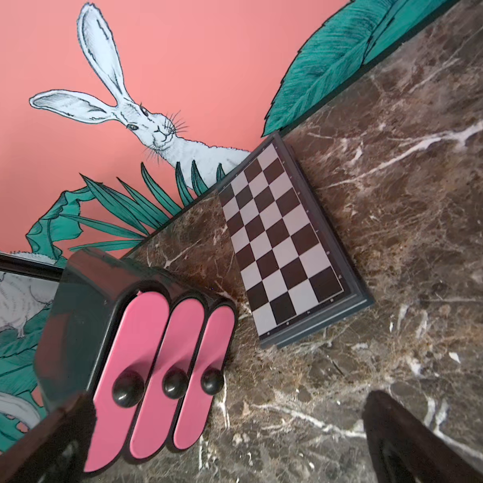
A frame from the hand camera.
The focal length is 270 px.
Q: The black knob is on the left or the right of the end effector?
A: left
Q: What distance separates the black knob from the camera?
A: 10.6 inches
